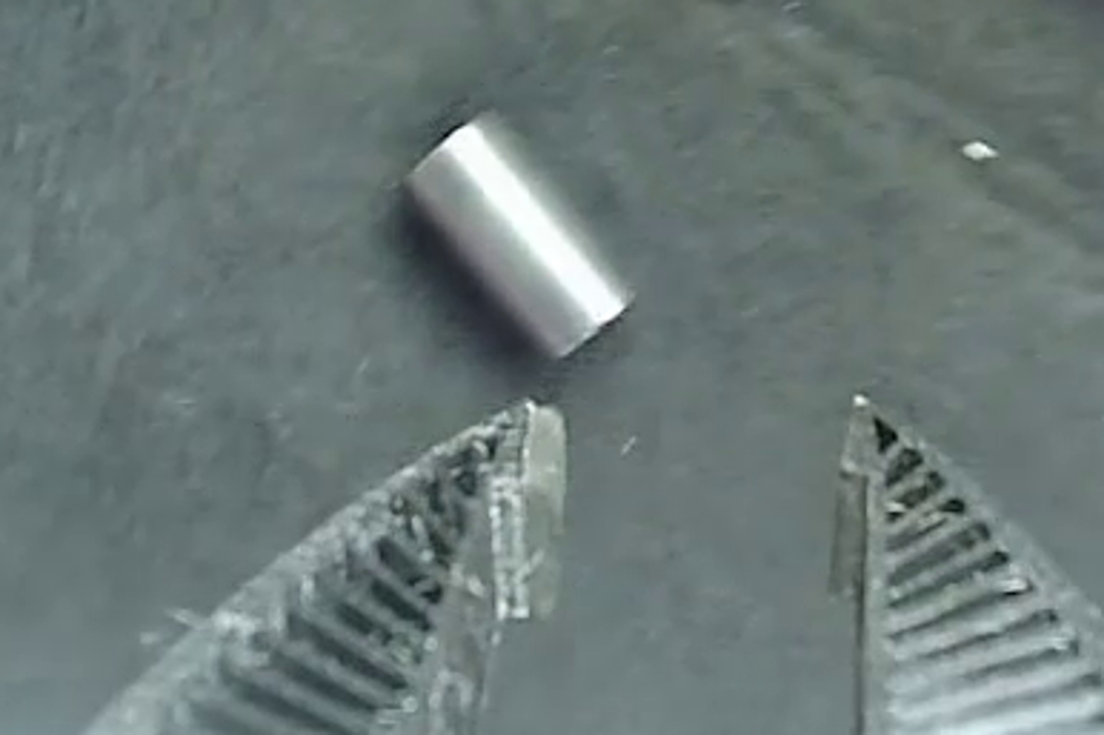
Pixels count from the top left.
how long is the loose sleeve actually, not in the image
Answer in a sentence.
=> Taking its longest dimension, the loose sleeve measures about 3.6 centimetres.
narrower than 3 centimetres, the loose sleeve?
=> Yes.
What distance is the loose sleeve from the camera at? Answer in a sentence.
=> From the viewpoint of this photo, the loose sleeve is 19.1 centimetres away.
